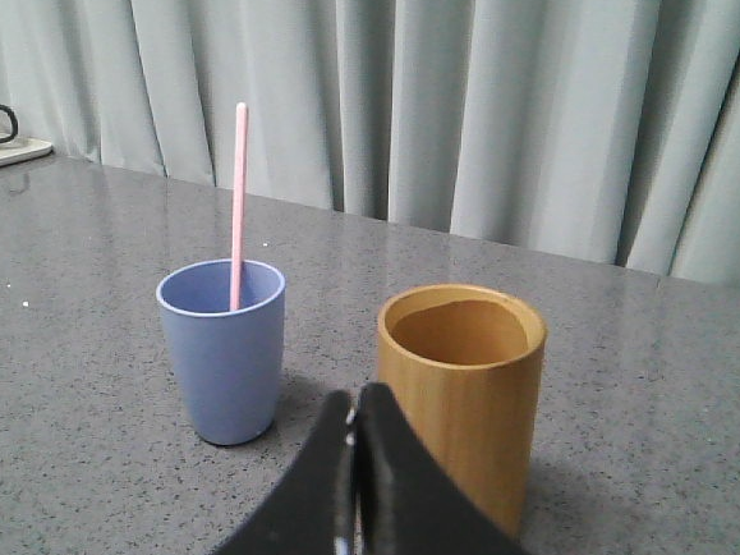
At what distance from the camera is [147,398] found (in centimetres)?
45.6

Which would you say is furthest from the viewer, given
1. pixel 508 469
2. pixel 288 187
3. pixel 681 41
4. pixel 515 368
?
pixel 288 187

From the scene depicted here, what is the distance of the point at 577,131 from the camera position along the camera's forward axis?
0.66 meters

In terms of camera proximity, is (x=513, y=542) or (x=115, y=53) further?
(x=115, y=53)

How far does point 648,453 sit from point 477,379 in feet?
0.69

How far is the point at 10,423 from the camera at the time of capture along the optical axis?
1.405 feet

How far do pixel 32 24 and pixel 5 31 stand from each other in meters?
0.09

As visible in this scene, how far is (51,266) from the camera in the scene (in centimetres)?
65.7

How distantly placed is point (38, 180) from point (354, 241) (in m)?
0.52

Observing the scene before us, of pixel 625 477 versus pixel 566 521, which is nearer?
pixel 566 521

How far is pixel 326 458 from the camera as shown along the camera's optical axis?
87mm

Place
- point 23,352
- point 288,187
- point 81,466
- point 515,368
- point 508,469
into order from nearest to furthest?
point 515,368 < point 508,469 < point 81,466 < point 23,352 < point 288,187

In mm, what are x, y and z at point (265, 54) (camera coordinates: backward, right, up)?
(-774, -130, 276)

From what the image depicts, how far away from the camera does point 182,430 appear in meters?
0.42

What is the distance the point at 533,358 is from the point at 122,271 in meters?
0.49

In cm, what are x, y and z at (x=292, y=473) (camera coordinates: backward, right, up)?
(-8.4, -1.0, -2.6)

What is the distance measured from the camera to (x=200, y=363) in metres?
0.37

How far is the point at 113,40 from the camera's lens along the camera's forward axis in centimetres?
87.8

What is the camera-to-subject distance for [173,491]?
1.234 feet

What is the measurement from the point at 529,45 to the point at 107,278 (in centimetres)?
50.1

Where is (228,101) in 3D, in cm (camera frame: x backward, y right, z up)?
(-85.8, -19.5, 24.2)

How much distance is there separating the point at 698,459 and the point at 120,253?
577 millimetres

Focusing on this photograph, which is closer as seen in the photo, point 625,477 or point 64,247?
point 625,477
